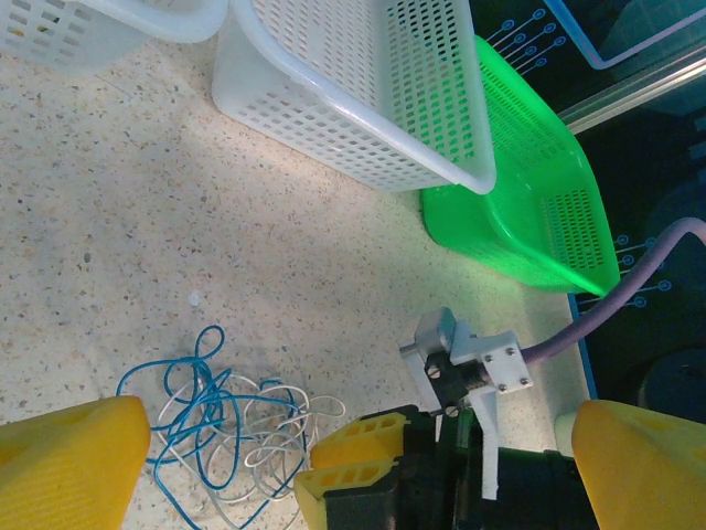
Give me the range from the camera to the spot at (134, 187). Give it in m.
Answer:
0.262 m
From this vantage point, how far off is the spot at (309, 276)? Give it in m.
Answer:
0.340 m
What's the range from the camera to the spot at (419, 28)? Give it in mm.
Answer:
481 mm
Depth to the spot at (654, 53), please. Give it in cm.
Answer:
69.6 cm
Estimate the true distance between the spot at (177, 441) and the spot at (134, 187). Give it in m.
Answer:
0.153 m
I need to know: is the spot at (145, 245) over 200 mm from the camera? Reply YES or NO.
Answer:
YES
